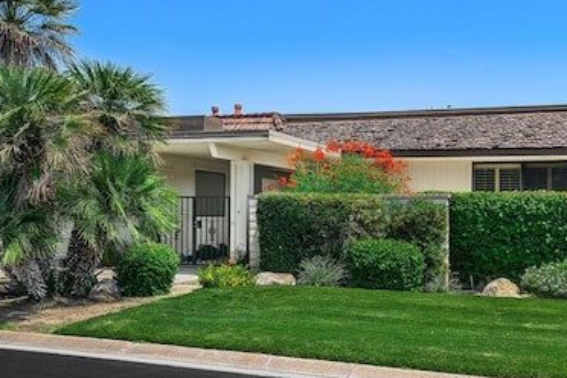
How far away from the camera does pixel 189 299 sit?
11866 mm

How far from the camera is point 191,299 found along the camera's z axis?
11.9 meters

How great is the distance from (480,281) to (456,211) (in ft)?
5.03

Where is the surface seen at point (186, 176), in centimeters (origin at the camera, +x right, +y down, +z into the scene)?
(-270, -35, 1989)

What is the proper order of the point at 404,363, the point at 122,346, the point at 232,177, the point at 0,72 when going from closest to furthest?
the point at 404,363
the point at 122,346
the point at 0,72
the point at 232,177

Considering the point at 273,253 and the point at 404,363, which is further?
the point at 273,253

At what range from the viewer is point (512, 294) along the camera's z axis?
41.6ft

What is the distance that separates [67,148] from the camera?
10948mm

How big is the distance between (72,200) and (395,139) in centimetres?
1166

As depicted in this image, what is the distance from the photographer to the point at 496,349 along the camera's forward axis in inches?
313

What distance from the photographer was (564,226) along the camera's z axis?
1322cm

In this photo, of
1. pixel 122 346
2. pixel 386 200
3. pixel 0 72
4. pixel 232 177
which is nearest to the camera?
pixel 122 346

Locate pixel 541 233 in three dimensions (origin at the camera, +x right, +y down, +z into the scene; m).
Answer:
(5.04, 0.87, 13.40)

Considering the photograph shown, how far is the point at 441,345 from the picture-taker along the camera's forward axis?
8.24 m

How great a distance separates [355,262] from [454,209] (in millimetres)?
2509

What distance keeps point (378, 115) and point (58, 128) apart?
14.9 m

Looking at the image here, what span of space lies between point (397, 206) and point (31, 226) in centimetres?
683

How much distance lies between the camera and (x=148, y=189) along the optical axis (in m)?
12.0

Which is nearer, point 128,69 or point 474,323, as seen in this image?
point 474,323

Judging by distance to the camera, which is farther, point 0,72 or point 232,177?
point 232,177

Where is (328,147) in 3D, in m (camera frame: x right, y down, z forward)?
(1.16, -1.07, 18.00)

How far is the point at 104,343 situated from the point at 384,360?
3.73 meters

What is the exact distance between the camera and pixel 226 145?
1704cm
